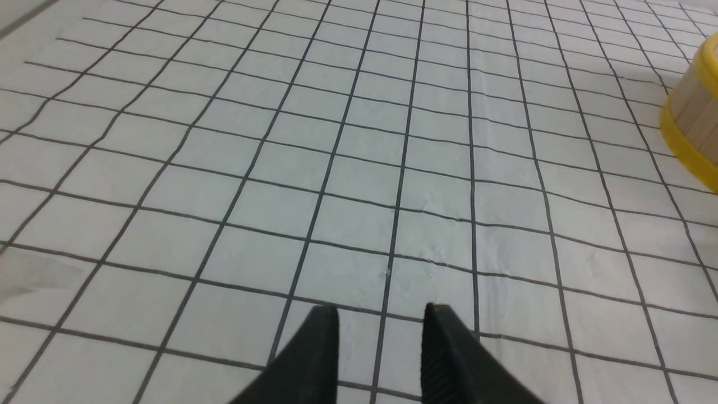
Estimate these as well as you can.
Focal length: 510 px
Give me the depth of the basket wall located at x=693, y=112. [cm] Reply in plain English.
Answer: The basket wall located at x=693, y=112 sits 36.3 centimeters from the camera.
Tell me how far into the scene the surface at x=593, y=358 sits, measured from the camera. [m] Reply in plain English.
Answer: The surface at x=593, y=358 sits 0.243 meters from the camera.
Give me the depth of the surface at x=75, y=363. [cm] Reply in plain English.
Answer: Along the camera's viewing axis, the surface at x=75, y=363 is 19.9 centimeters out.
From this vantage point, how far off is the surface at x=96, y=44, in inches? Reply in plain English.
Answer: In camera coordinates, the surface at x=96, y=44 has a depth of 14.5 inches.
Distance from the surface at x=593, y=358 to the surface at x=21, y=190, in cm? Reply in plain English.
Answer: The direct distance between the surface at x=21, y=190 and the surface at x=593, y=358 works out to 29.5 centimeters.
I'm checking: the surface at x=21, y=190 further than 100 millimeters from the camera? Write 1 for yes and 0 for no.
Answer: 1
